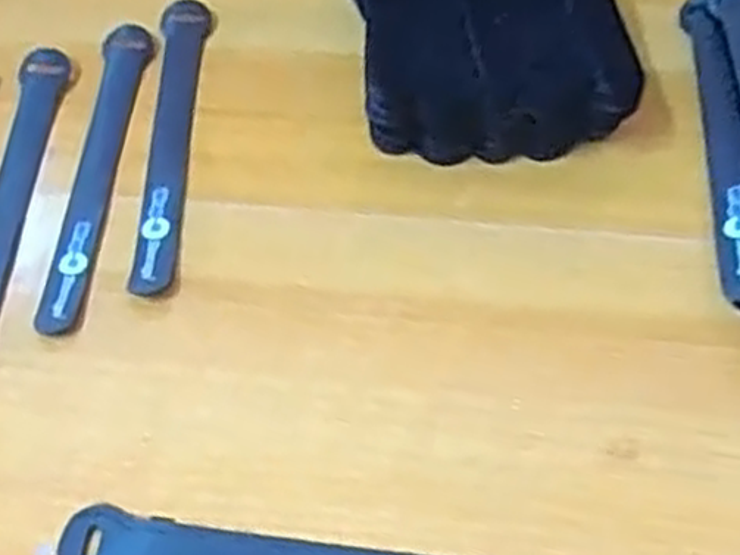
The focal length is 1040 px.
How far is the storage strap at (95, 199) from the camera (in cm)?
50.7
